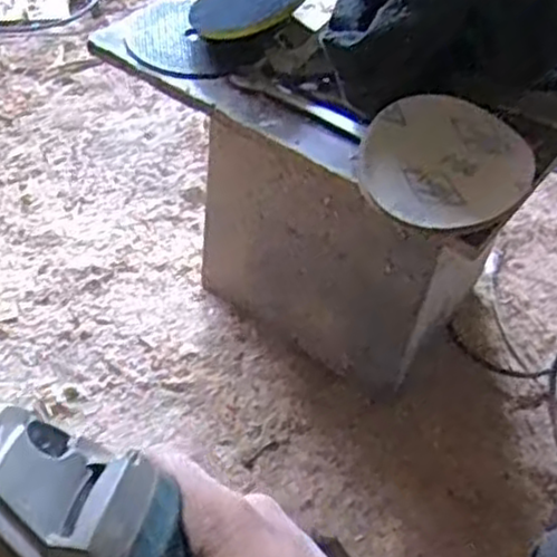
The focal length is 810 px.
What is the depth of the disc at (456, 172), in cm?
48.4
